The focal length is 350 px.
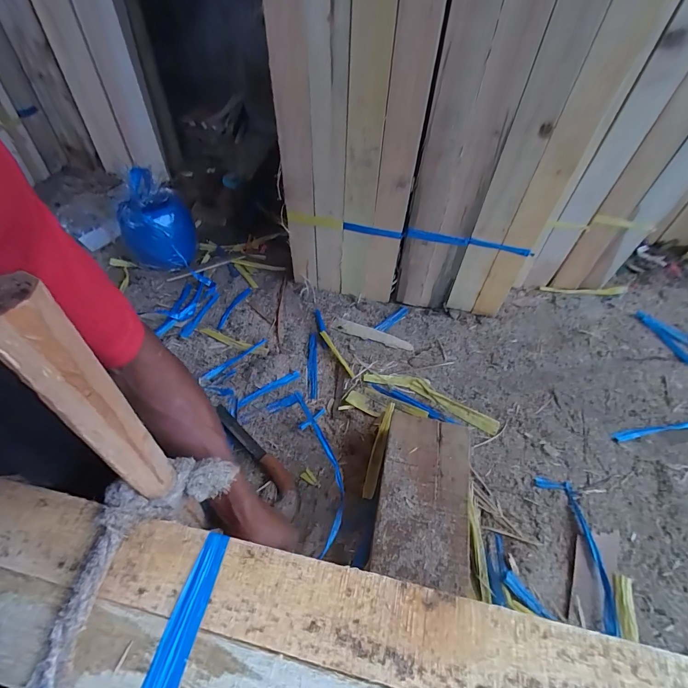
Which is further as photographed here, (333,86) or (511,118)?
(333,86)

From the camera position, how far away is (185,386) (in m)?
0.39

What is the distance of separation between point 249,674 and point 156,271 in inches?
35.43

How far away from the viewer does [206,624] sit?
0.27 m

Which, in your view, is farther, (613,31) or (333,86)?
(333,86)

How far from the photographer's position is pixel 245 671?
25.6 centimetres

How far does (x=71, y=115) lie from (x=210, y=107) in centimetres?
45.5

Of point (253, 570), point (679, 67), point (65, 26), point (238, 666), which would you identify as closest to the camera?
point (238, 666)

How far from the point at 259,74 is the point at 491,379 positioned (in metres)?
1.24

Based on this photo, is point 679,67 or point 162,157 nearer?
point 679,67

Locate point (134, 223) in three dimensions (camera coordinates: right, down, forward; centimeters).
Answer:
(-50.1, -28.8, 84.7)

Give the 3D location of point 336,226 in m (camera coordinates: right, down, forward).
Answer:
(-0.015, -0.254, 0.768)

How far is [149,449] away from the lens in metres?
0.30

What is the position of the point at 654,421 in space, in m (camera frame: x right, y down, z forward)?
(0.572, 0.144, 0.652)

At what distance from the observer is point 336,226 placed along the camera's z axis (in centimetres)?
76.8

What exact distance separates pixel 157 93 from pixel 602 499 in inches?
66.80

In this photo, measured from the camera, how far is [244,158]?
127.5cm

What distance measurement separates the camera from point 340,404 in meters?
0.69

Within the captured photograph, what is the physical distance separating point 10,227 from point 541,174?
0.69m

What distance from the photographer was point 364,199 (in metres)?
0.70

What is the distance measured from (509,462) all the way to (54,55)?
1.69 meters

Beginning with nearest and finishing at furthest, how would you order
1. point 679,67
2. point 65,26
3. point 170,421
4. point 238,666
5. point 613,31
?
point 238,666 → point 170,421 → point 613,31 → point 679,67 → point 65,26

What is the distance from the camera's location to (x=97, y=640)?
26.9 centimetres
